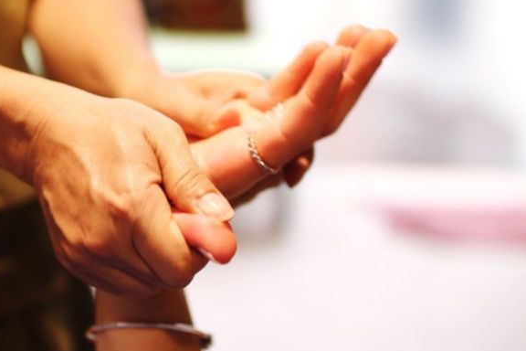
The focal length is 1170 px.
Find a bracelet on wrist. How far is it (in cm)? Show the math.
Pixel: (151, 326)
Opposite edges: (89, 328), (211, 335)
Size in pixels = sqrt((211 - 89)**2 + (335 - 328)**2) = 122 px
Real size ~ 6.3 cm
Distance from the camera = focal length * real size / size in pixels = 1170 * 6.3 / 122 = 60.4 cm
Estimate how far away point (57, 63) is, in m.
0.66
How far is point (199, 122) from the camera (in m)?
0.62
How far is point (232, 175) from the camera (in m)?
0.58
